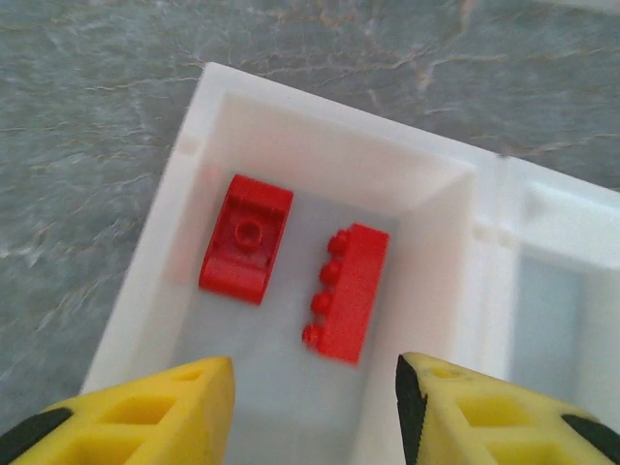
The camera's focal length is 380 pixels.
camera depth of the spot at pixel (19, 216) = 0.191 m.
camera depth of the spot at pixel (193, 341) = 0.188 m.
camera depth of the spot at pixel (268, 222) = 0.187 m.
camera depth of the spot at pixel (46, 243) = 0.190 m.
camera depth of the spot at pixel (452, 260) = 0.150 m.
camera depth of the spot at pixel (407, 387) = 0.084 m.
